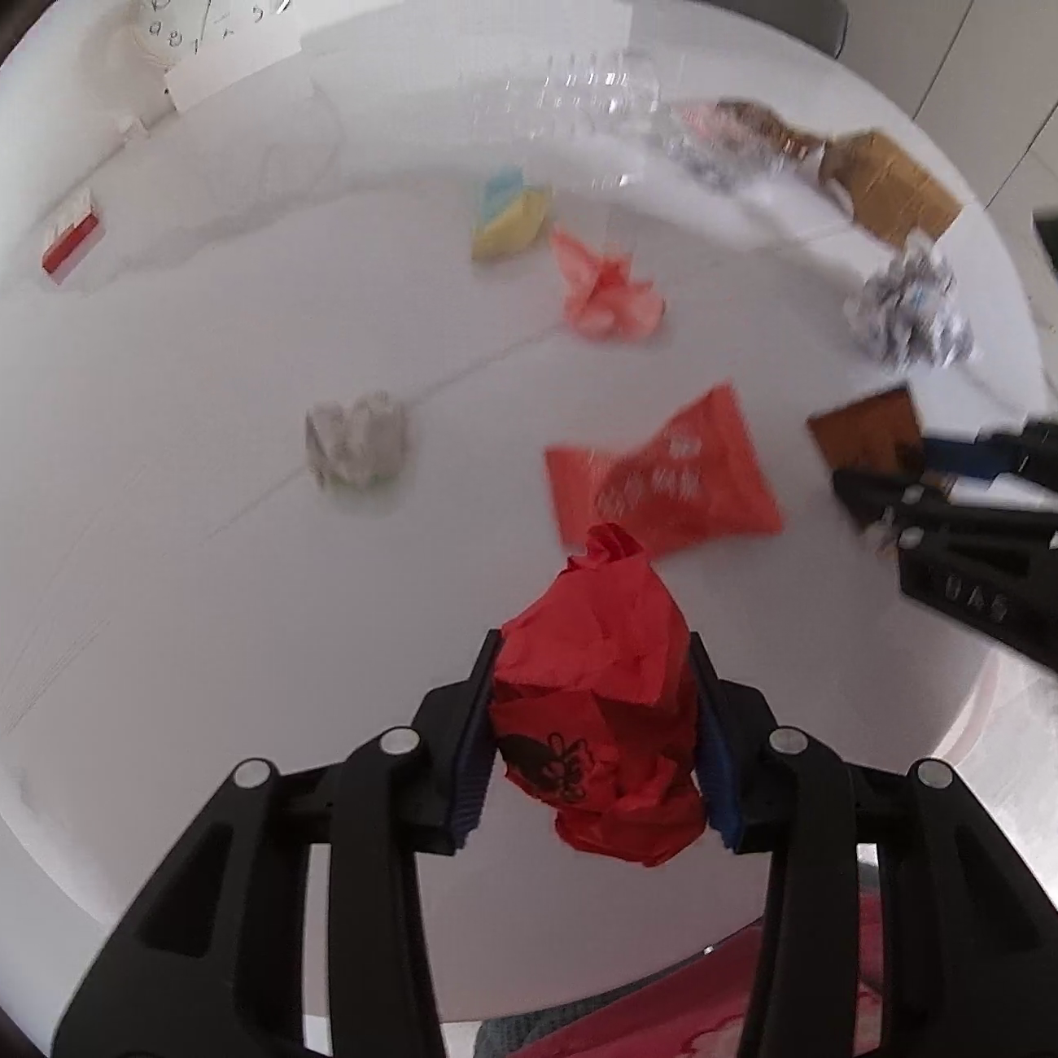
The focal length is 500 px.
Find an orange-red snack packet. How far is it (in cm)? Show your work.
Position in the image: (666, 477)
Edge pixels: (557, 530), (757, 456)
Apparent size = √((757 − 557)² + (530 − 456)²) = 213 px
True size ≈ 7.0 cm
Distance from the camera = focal length × true size ÷ apparent size = 500 × 7.0 ÷ 213 = 16.4 cm
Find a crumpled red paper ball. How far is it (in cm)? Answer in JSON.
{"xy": [600, 699], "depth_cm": 8.4}
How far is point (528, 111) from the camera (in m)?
0.26
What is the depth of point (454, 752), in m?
0.07
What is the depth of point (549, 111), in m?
0.26
